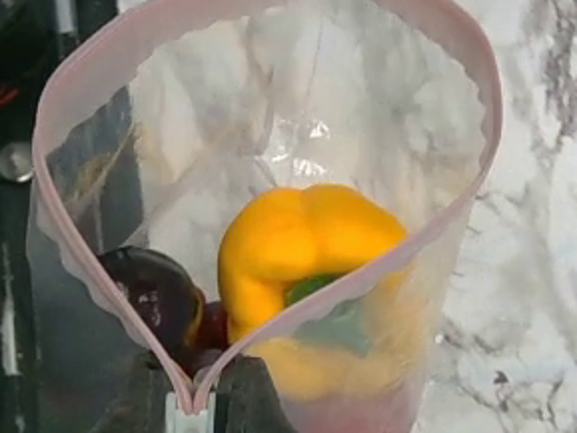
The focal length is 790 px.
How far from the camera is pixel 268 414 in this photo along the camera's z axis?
10.6 cm

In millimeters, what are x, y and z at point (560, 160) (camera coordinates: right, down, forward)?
(184, -37, 546)

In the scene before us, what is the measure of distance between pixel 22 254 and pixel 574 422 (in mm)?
372

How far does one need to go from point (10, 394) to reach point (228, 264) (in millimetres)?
292

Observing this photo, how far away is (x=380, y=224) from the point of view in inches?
10.25

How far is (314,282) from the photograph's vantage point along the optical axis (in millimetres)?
259

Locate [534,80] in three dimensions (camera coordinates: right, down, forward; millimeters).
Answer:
(172, -95, 567)

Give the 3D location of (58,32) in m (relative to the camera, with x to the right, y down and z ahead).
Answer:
(-0.170, -0.135, 0.577)

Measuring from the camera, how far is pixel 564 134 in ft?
1.814

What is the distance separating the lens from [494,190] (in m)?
0.538

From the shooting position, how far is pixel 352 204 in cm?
26.4

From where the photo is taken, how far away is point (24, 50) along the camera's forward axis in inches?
20.82

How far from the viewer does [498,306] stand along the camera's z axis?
512 mm

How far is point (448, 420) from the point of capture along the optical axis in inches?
19.17
